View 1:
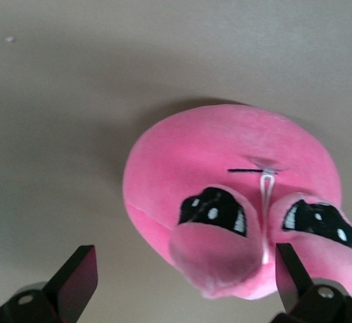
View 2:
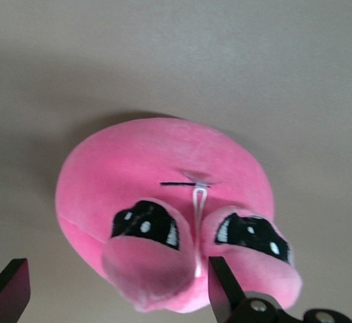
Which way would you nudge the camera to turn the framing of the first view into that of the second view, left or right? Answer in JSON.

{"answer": "right"}

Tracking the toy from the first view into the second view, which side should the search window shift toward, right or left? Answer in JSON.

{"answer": "left"}

